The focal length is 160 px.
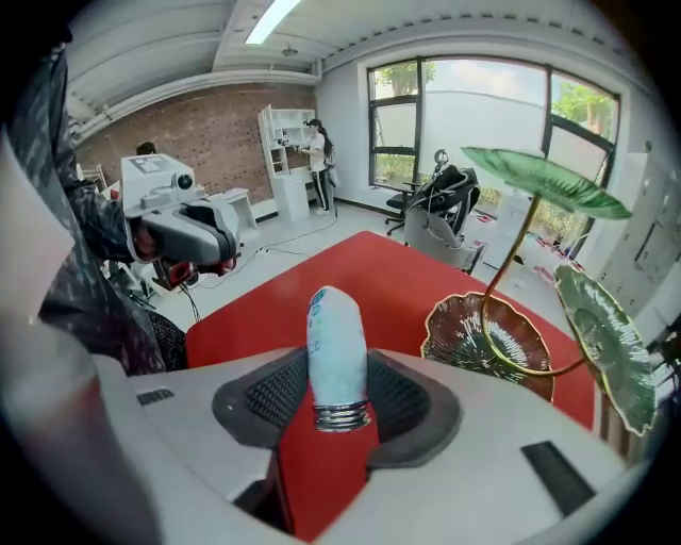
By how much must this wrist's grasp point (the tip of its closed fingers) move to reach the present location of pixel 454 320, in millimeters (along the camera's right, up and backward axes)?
(209, -35, -129)

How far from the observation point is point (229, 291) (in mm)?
1572

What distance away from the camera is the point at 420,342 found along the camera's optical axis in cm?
25.1

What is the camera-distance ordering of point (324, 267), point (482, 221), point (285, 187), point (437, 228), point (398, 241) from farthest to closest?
point (285, 187), point (398, 241), point (482, 221), point (437, 228), point (324, 267)

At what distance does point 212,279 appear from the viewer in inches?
68.20

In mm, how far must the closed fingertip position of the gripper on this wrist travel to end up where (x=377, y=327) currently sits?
202

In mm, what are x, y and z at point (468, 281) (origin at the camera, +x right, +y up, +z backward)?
(333, -30, -344)

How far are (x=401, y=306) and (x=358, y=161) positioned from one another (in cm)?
318.1

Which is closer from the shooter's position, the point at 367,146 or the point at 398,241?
the point at 398,241

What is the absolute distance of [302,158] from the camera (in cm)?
293.9

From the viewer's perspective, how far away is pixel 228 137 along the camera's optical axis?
1928 millimetres

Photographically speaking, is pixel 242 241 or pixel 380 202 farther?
pixel 380 202

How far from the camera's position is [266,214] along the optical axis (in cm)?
303.2

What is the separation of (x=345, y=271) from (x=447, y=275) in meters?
0.268

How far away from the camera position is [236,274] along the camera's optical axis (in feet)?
5.830

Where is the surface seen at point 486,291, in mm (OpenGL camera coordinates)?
(201, -29, -171)

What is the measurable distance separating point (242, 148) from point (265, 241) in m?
1.788

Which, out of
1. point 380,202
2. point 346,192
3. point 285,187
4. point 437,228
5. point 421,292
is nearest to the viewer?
point 421,292

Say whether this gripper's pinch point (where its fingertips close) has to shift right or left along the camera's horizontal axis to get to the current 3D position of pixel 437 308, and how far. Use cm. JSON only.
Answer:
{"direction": "right", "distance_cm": 17.3}

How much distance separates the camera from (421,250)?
33.50 inches

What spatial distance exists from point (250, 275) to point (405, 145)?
3.085 m

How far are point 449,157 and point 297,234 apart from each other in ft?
8.545

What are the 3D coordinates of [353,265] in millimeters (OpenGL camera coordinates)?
(42, 12, -425)

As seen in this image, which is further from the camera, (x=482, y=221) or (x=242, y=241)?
(x=242, y=241)

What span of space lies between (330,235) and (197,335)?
7.055 ft

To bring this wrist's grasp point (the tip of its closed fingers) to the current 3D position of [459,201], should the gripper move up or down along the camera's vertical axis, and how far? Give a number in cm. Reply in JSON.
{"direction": "up", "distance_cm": 33.6}

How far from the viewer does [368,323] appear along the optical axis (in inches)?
11.51
